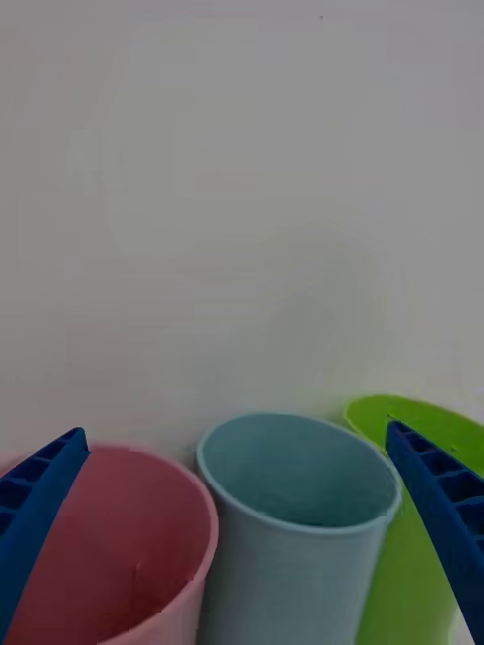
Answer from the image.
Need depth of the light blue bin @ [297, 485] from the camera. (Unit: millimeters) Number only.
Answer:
406
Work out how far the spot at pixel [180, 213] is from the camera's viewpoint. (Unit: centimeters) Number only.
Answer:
31
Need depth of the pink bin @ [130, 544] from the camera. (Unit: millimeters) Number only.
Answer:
317
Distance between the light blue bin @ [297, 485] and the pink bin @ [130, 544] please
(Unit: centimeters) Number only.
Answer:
17
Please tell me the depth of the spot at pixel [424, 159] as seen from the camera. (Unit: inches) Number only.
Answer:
17
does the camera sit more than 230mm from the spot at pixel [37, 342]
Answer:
yes
